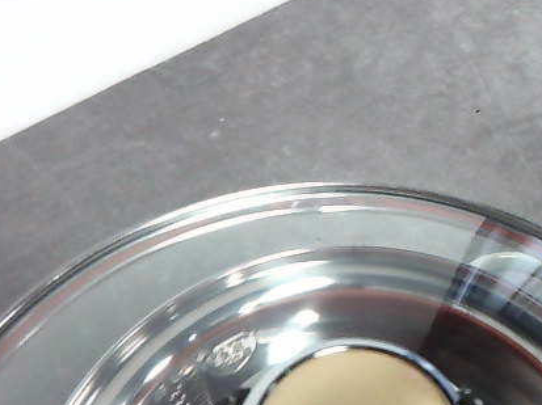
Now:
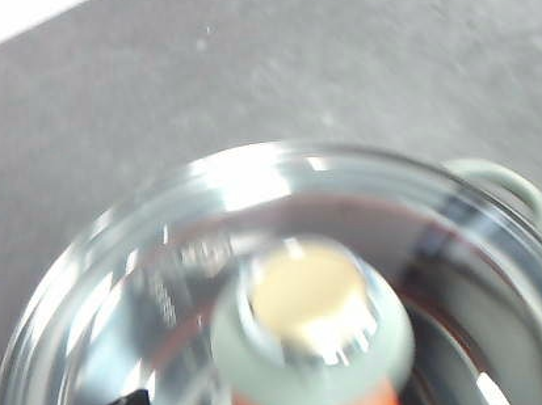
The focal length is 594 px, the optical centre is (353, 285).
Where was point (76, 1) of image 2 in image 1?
[91, 94]
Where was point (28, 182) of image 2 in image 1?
[40, 275]
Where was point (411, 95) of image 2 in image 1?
[424, 179]
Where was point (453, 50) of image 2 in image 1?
[463, 135]
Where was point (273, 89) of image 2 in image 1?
[287, 176]
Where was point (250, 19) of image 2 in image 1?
[262, 108]
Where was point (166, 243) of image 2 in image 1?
[194, 347]
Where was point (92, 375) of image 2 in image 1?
out of view
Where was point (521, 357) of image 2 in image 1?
out of view
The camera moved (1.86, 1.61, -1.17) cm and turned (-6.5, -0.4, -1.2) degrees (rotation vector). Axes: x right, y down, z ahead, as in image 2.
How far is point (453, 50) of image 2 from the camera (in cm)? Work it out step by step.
Same point in image 1: (463, 135)
Lens distortion: small
Without the rotation = (463, 135) rotated by (6.5, 0.4, 1.2) degrees = (475, 63)
Disparity in x = 475 − 453 = 22 px
Pixels from centre = 475 − 353 = 122 px
Depth = (focal length × move right − pixels from centre × move ahead) ÷ disparity = (594 × 1.86 − 122 × (-1.17)) ÷ 22 = (1104.84 − (-142.74)) ÷ 22 = 1247.58 ÷ 22 = 56.7 cm
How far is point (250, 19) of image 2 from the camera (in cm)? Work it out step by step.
Same point in image 1: (262, 108)
Lens distortion: small
Without the rotation = (262, 108) rotated by (6.5, 0.4, 1.2) degrees = (267, 30)
Disparity in x = 267 − 250 = 17 px
Pixels from centre = 267 − 353 = -86 px
Depth = (focal length × move right − pixels from centre × move ahead) ÷ disparity = (594 × 1.86 − (-86) × (-1.17)) ÷ 17 = (1104.84 − 100.62) ÷ 17 = 1004.22 ÷ 17 = 59.1 cm
